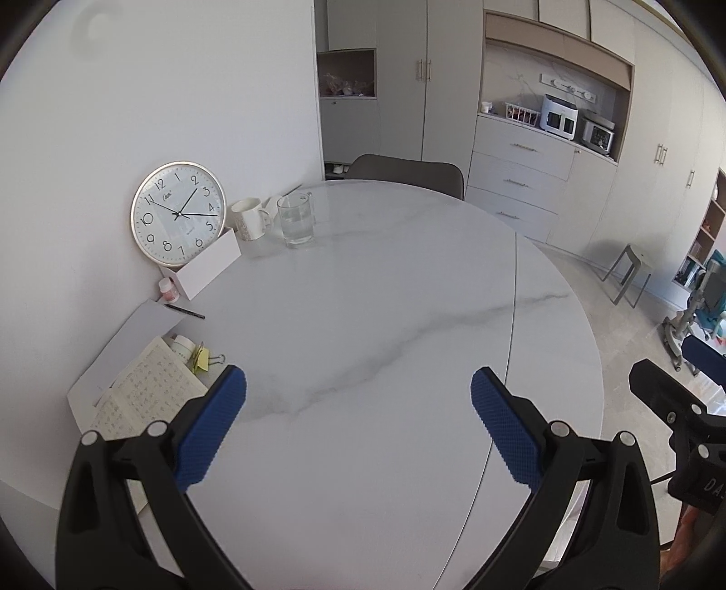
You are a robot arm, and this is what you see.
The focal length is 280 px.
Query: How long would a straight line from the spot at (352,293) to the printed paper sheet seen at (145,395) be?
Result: roughly 18 inches
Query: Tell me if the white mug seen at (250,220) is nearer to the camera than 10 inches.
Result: nope
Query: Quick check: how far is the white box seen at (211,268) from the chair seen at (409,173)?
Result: roughly 30 inches
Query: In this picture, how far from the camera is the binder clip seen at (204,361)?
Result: roughly 17 inches
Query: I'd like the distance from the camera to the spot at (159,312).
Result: roughly 19 inches
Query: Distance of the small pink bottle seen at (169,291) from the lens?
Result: roughly 21 inches
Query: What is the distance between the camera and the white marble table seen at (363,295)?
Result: roughly 22 inches
